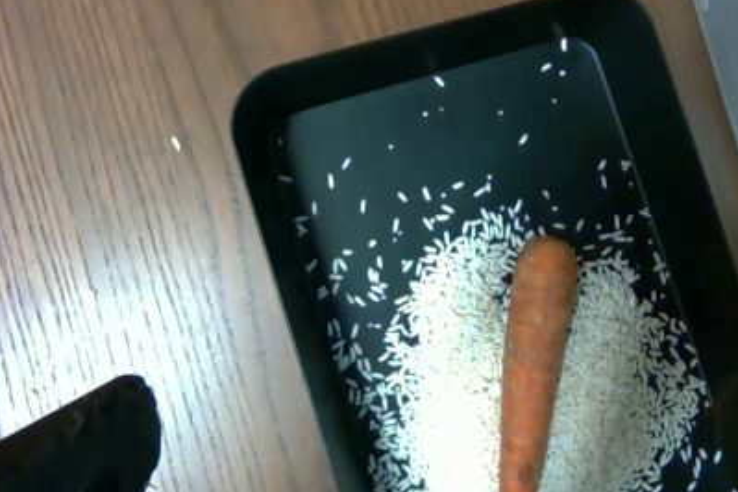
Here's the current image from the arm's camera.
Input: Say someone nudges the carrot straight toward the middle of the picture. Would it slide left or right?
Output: left
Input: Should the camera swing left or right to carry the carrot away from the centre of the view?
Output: left
